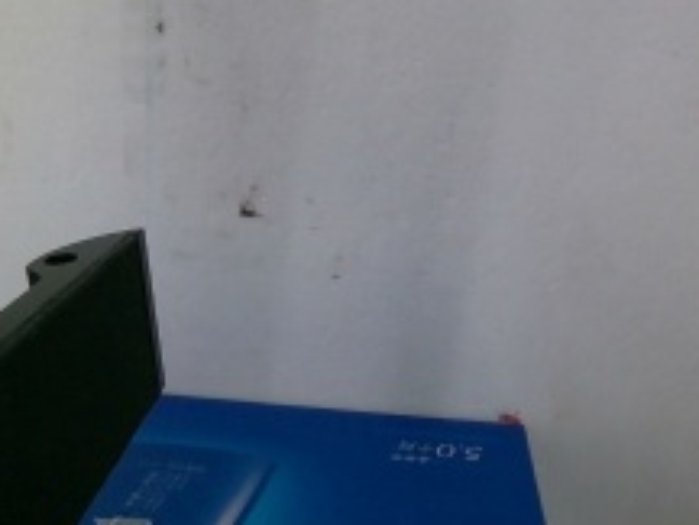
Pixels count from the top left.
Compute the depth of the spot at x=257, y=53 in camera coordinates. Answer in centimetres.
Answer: It's about 27.0 centimetres away.
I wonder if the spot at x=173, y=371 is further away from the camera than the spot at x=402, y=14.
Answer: Yes.
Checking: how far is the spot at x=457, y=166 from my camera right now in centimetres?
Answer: I'd say 26.9 centimetres.
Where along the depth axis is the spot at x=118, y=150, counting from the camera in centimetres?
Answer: Around 28.8 centimetres.
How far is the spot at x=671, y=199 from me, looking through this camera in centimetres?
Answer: Looks like 26.0 centimetres.
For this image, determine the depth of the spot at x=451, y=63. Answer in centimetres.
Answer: It's 26.1 centimetres away.
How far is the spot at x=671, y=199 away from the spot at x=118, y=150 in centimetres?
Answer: Close to 21.8 centimetres.
